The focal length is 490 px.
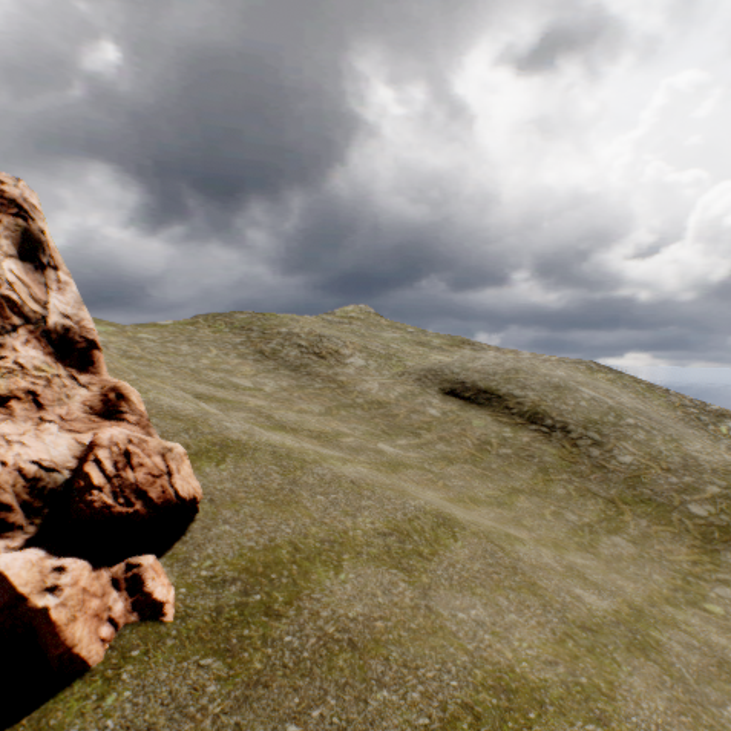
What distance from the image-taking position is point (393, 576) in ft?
22.8

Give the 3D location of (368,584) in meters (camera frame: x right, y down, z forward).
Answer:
(0.05, 3.10, 6.59)

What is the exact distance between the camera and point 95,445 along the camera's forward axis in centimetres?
599

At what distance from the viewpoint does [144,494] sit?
238 inches

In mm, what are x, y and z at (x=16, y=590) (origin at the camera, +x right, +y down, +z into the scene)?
(-3207, 2101, 4489)

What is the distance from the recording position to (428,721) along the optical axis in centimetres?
465

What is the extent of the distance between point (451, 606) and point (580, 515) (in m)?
12.6

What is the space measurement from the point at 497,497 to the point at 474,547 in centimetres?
876

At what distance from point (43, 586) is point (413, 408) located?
21.6m

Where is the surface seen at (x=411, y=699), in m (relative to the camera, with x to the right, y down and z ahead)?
(0.49, 3.57, 4.85)

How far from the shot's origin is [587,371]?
43.0m

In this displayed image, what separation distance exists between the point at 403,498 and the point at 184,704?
581 centimetres

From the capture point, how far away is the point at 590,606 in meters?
8.61

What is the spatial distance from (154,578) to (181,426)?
170 inches

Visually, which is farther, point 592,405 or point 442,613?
point 592,405

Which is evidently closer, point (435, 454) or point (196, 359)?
point (435, 454)

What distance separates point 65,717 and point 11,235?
7923 millimetres

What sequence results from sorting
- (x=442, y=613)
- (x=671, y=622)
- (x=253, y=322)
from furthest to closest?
(x=253, y=322) > (x=671, y=622) > (x=442, y=613)

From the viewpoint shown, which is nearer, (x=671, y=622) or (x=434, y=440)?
(x=671, y=622)

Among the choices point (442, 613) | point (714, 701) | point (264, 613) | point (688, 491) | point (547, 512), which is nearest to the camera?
point (264, 613)

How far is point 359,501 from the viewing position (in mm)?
8909

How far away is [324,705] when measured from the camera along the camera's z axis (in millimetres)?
4689

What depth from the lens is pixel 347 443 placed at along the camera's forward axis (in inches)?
729
